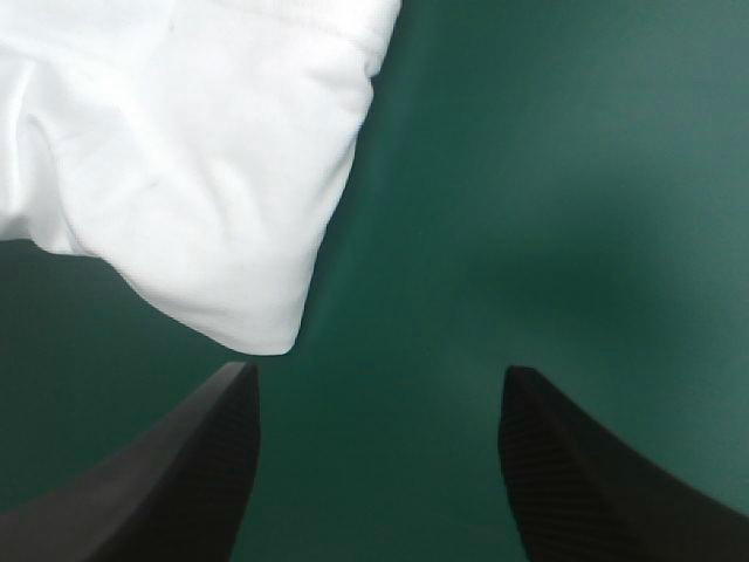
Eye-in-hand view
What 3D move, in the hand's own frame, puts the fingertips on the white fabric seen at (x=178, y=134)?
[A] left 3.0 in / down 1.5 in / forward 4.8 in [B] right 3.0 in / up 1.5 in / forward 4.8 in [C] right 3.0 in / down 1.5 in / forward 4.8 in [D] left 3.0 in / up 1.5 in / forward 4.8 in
[D]
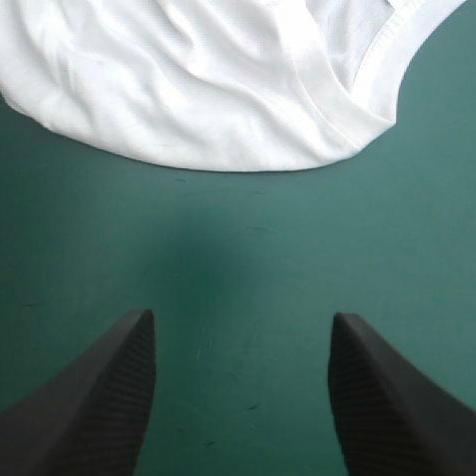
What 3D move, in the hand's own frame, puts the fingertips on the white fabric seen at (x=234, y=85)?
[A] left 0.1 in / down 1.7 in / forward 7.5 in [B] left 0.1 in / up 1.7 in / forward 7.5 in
[B]
